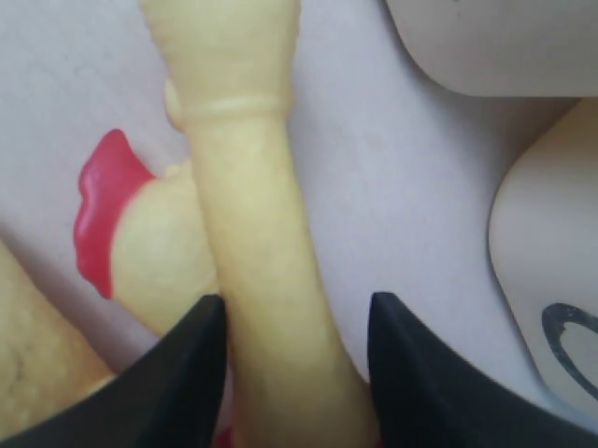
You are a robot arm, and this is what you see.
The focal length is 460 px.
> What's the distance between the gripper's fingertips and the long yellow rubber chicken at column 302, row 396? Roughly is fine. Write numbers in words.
Two centimetres.
